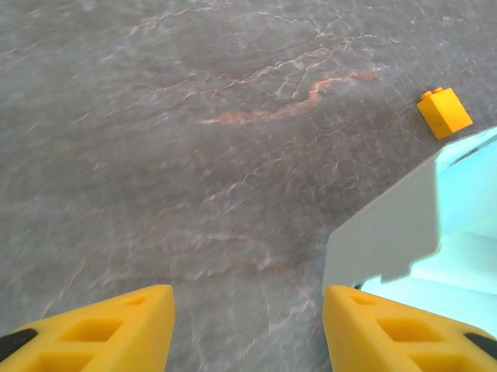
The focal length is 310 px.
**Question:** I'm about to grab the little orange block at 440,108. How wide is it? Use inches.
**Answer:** About 1.4 inches.

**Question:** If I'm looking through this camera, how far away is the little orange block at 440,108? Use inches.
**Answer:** About 10.4 inches.

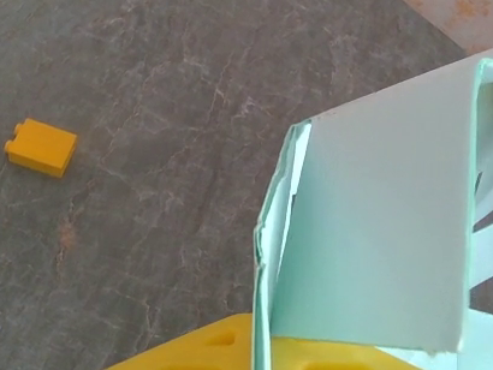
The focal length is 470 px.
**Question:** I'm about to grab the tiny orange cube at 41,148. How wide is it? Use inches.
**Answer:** About 1.6 inches.

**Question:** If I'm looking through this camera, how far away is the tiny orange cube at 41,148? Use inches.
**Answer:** About 13.5 inches.

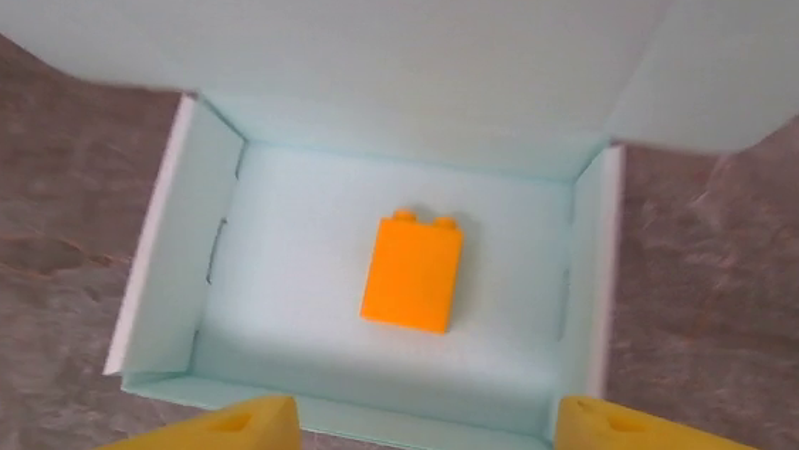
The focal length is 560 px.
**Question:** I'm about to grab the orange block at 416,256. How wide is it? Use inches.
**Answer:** About 1.2 inches.

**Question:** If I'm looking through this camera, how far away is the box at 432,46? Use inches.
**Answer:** About 5.4 inches.

